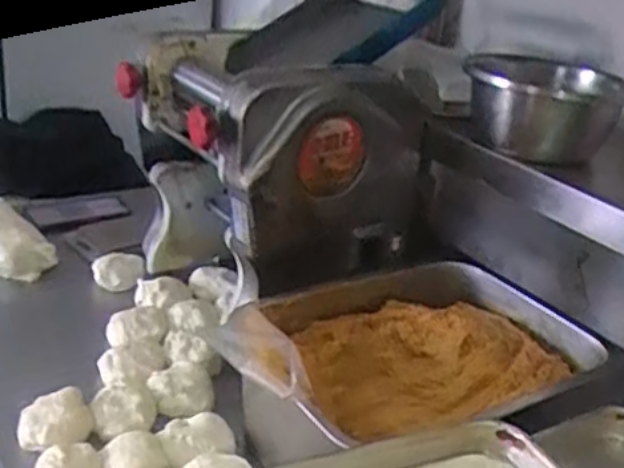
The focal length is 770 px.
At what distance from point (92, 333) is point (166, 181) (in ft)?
0.95

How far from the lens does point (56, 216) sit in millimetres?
1482

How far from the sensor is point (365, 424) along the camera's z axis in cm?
80.6

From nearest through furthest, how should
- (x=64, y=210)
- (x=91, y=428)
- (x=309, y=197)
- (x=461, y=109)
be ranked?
(x=91, y=428), (x=309, y=197), (x=461, y=109), (x=64, y=210)

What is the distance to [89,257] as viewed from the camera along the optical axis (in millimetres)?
1154

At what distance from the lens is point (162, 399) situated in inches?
34.39

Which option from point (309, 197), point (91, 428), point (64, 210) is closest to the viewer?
point (91, 428)

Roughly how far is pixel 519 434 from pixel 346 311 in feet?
0.93

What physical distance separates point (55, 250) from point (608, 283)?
830 mm

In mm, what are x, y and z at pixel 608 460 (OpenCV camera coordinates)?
(267, 205, 693)

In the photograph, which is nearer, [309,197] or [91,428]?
[91,428]

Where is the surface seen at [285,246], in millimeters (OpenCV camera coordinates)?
(-32, 15, 935)

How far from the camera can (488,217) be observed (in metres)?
1.30

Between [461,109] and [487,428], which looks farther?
[461,109]

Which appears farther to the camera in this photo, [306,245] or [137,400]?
[306,245]

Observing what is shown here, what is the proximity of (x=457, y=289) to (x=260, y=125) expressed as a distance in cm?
32.3

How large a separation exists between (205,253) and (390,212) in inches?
11.69

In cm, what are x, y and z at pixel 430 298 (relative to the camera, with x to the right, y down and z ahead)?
(14.6, 8.0, 95.4)

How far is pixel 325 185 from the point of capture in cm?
91.5

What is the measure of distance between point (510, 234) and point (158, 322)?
1.969 feet

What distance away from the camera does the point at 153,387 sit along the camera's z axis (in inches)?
34.46

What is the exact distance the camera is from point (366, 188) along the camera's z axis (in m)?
0.96

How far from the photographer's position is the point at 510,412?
0.70 metres
